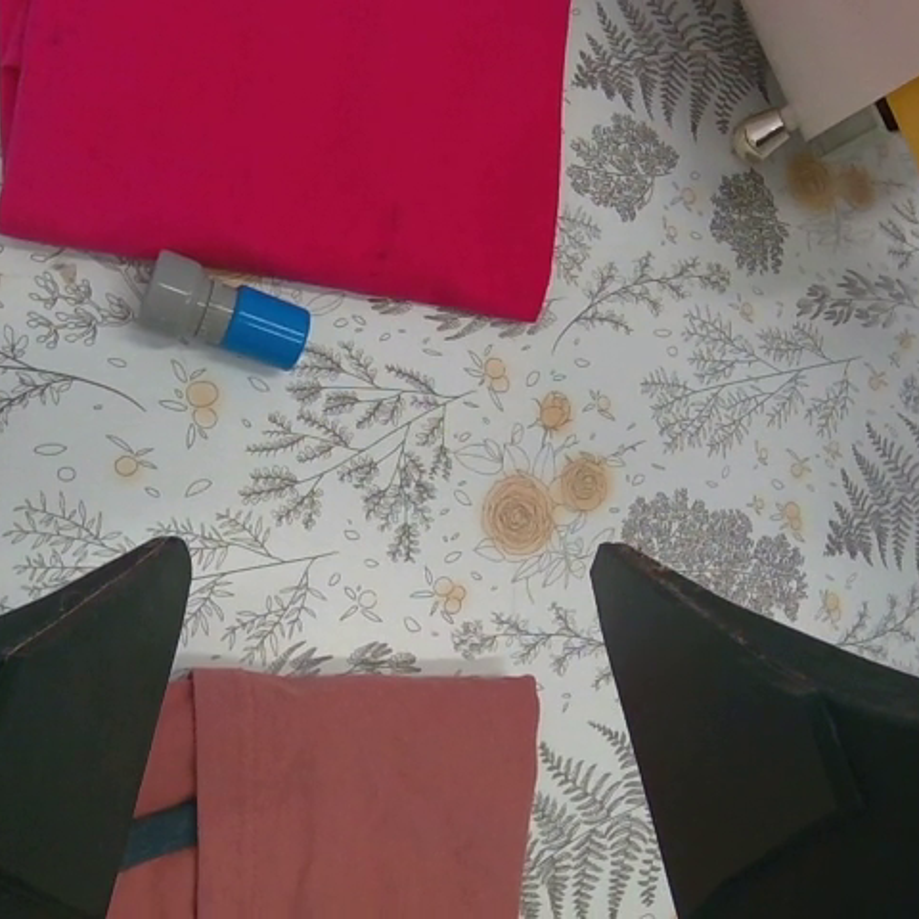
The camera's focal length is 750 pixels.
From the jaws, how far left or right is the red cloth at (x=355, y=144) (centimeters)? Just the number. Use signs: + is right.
-1.8
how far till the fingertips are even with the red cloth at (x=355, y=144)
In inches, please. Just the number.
9.2
